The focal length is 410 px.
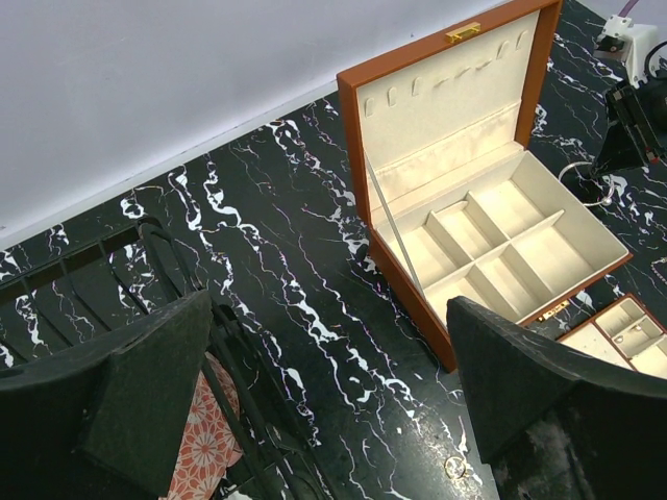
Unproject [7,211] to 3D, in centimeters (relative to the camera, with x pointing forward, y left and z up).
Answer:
(51.2, 41.7, 5.3)

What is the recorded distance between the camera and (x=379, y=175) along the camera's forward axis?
1.422 feet

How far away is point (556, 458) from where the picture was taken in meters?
0.077

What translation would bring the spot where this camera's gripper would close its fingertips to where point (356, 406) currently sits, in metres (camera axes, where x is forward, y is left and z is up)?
(0.279, -0.025, -0.142)

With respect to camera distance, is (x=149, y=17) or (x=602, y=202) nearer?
(x=149, y=17)

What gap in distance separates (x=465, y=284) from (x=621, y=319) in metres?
0.178

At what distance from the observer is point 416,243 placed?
1.659ft

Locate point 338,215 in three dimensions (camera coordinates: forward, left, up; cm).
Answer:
(53.2, -0.4, 5.0)

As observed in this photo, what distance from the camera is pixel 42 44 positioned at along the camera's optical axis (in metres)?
0.395

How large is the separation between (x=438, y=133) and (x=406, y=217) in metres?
0.098

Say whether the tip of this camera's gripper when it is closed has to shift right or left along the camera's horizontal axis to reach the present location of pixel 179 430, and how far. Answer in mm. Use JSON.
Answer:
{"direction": "left", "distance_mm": 45}

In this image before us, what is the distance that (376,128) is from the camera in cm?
39.1

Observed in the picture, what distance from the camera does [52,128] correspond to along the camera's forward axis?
0.463m

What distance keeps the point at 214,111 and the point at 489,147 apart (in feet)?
1.233

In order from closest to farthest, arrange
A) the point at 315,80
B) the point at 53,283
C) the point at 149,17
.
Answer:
the point at 149,17
the point at 53,283
the point at 315,80

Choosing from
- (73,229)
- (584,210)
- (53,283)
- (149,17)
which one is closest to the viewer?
(149,17)

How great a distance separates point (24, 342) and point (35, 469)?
506 mm

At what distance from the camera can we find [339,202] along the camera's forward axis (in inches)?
21.31

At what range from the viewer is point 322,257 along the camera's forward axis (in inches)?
19.90

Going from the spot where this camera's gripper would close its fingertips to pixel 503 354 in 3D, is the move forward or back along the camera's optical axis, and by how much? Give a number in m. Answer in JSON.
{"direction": "back", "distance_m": 0.049}

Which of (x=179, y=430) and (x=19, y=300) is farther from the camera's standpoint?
(x=19, y=300)

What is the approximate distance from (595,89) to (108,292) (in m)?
0.756

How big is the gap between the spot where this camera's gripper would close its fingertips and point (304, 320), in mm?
328

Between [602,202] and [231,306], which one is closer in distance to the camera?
[231,306]

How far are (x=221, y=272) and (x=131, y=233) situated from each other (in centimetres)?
25.6

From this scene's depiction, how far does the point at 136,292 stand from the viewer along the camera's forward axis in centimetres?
48.9

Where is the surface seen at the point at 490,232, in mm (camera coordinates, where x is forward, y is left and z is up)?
(495, -190, 26)
